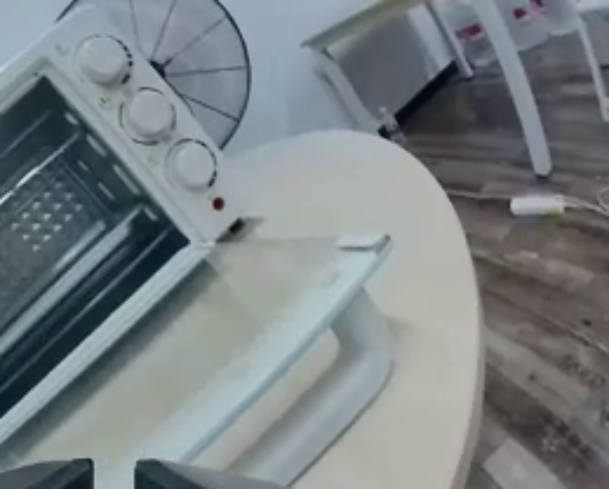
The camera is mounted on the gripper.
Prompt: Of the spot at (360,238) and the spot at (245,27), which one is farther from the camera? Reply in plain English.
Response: the spot at (245,27)

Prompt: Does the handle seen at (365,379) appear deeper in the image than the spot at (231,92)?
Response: No

